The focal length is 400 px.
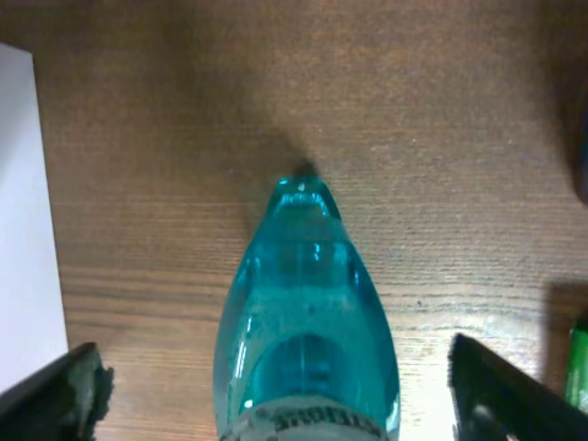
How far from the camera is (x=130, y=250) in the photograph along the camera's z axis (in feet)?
0.689

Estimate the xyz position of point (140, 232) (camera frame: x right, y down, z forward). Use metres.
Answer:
(-0.083, 0.006, 0.208)

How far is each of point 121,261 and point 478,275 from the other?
0.187 meters

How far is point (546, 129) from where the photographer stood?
19.2cm

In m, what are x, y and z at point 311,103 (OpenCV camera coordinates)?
(0.008, -0.056, 0.192)

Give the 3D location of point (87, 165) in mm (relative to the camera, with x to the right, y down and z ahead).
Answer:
(-109, -29, 201)

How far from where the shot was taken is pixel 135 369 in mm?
225

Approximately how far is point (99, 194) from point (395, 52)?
0.538 ft

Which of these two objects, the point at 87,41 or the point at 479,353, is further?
the point at 87,41

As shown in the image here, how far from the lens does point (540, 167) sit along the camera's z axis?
19.6 cm

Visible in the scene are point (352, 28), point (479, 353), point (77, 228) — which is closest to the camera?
point (479, 353)

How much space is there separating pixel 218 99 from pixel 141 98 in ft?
0.130

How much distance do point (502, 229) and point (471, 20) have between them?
0.099m

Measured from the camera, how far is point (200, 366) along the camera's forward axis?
223mm

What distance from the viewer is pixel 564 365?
0.710ft

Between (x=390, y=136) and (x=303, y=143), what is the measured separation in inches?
1.64

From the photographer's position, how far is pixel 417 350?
217 millimetres

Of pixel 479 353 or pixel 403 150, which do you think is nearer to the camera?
pixel 479 353

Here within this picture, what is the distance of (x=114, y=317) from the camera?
219mm

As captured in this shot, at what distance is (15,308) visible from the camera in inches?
6.93

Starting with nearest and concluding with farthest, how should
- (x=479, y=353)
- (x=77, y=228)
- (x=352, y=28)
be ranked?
(x=479, y=353), (x=352, y=28), (x=77, y=228)

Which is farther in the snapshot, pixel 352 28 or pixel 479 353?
pixel 352 28

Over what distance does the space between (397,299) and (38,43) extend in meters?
0.225
